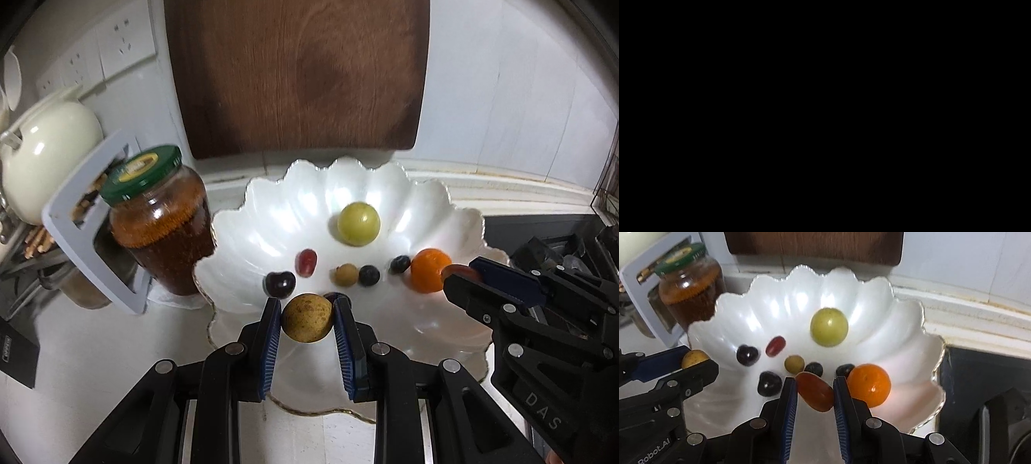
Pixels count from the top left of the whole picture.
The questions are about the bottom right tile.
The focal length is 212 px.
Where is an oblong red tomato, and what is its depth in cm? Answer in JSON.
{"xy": [814, 391], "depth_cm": 11.4}
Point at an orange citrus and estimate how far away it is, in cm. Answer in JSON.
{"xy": [869, 384], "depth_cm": 18.7}
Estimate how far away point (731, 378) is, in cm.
24.3
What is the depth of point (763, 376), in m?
0.220
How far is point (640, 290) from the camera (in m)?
0.228
